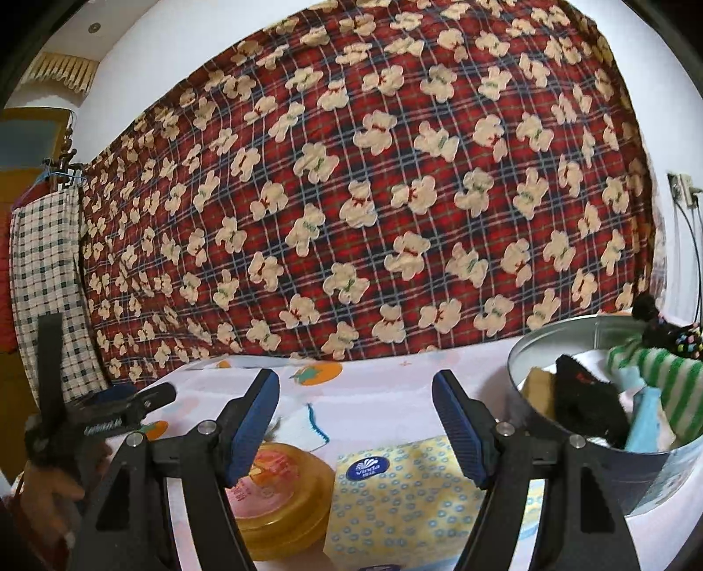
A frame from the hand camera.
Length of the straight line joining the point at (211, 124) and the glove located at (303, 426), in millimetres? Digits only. 612
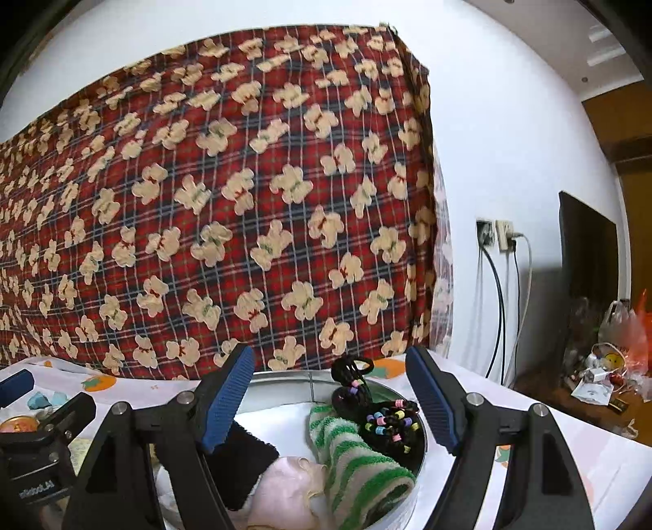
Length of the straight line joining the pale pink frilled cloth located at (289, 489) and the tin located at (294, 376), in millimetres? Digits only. 184
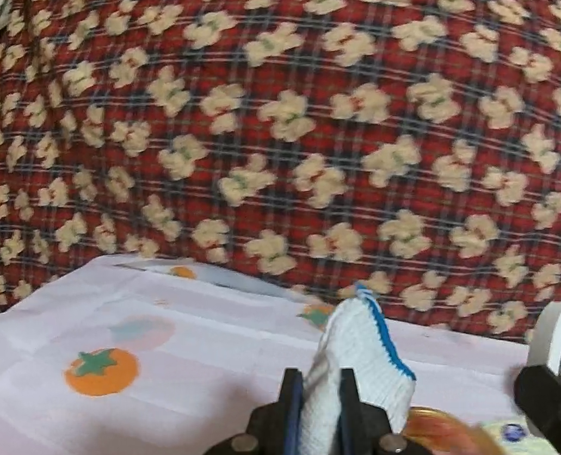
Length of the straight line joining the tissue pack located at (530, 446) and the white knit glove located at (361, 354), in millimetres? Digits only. 197
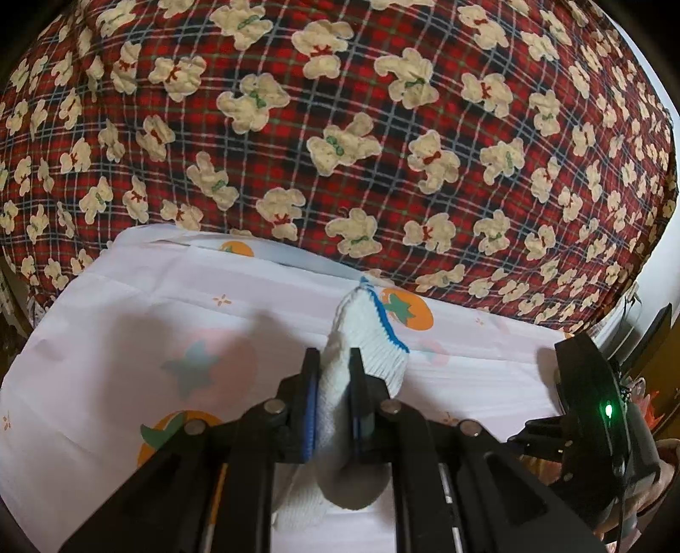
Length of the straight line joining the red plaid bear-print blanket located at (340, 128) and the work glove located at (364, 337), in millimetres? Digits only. 212
